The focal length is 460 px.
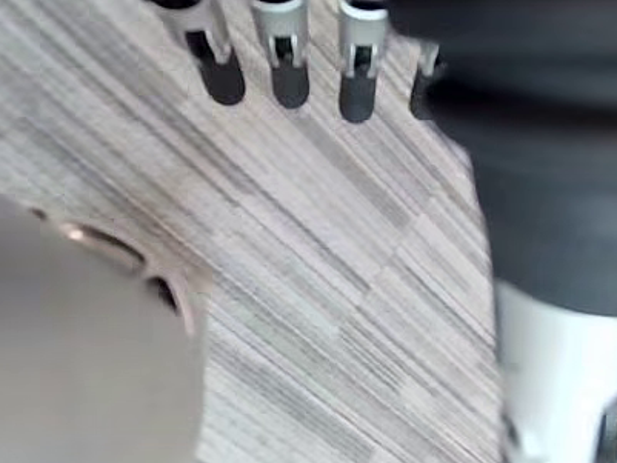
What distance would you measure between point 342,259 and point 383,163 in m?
0.157

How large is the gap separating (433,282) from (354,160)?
231mm

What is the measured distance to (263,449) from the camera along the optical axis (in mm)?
608

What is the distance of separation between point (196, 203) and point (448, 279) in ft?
1.342

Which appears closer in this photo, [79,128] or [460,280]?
[79,128]

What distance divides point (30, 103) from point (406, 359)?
0.578m

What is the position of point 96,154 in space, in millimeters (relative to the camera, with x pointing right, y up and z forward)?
(-230, 85, 518)

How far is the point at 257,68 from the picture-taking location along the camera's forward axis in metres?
0.601

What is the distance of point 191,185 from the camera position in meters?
0.560

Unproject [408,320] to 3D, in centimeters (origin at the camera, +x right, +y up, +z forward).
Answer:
(15.1, -13.5, 69.5)

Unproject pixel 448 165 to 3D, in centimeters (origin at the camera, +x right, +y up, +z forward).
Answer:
(22.8, 10.8, 73.0)

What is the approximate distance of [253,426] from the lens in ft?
1.976

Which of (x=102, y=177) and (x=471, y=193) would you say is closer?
(x=102, y=177)

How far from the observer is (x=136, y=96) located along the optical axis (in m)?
0.534

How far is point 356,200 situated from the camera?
2.159ft

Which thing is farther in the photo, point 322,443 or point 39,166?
point 322,443

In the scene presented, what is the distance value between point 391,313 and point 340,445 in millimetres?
193

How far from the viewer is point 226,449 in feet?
1.935

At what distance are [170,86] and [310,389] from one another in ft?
1.395

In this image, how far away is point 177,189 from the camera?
1.815 feet

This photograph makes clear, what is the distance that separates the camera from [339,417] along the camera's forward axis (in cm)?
65.0
